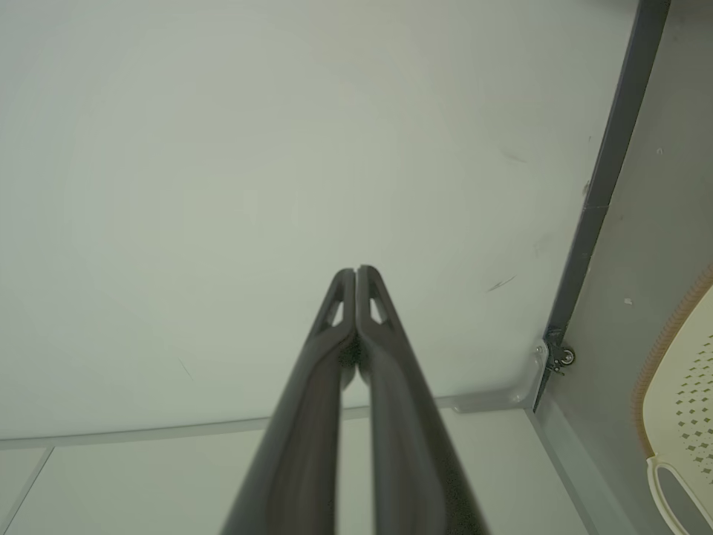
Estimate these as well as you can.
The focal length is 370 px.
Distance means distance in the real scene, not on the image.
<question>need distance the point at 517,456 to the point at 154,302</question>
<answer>84.9 cm</answer>
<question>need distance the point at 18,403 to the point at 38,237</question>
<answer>44.6 cm</answer>
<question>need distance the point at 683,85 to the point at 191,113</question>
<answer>61.6 cm</answer>
